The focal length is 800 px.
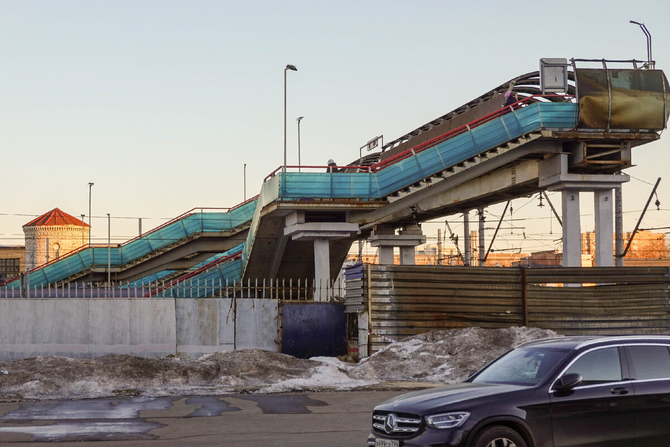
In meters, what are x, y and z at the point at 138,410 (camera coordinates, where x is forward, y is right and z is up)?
(14.43, -3.54, -3.36)

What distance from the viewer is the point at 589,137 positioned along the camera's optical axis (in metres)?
28.3

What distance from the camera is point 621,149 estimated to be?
29.3 meters

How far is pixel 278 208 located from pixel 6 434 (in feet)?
63.9

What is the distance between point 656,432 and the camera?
8.34m

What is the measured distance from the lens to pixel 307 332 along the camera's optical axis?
79.7ft

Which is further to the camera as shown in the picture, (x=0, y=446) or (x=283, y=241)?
(x=283, y=241)

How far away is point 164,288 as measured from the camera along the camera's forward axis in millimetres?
25641

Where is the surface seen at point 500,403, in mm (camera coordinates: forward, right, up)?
(7801, 1610, -1751)

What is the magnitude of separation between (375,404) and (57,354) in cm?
1242

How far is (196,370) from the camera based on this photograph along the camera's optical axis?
61.8 ft

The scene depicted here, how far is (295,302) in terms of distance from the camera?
24.5 metres

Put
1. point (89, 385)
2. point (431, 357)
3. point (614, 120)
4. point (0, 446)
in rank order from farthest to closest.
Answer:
point (614, 120) → point (431, 357) → point (89, 385) → point (0, 446)

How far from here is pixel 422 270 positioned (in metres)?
22.0

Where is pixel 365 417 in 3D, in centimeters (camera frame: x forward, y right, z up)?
(1332, 51, -321)

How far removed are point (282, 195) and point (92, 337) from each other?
9.31 m

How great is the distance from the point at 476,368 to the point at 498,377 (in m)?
10.7

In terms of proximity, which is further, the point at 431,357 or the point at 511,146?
the point at 511,146

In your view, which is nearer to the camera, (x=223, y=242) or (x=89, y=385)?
(x=89, y=385)

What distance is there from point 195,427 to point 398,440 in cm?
530

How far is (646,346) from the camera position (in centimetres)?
865

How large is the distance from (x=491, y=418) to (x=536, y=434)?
0.53 m

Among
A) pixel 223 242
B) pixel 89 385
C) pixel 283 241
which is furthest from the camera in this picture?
pixel 223 242
